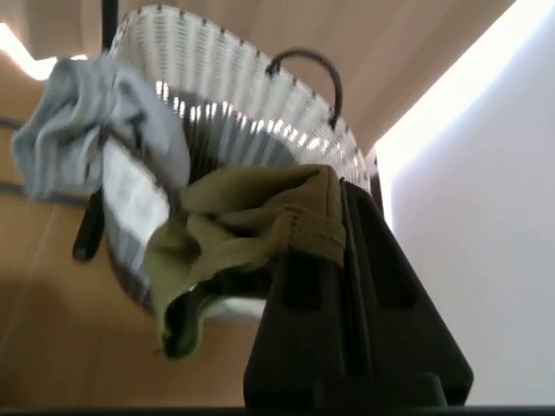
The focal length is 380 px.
Q: How far is point 45,116 from where the picture was taken in millimetres? Digits only.
A: 413
Q: Point 78,371 is how far from the camera in millimetres? Digits only.
A: 663
Q: When you look at this picture and think about how far things are from the camera, which would you say is nearer, point 57,165 or point 38,283?
A: point 57,165
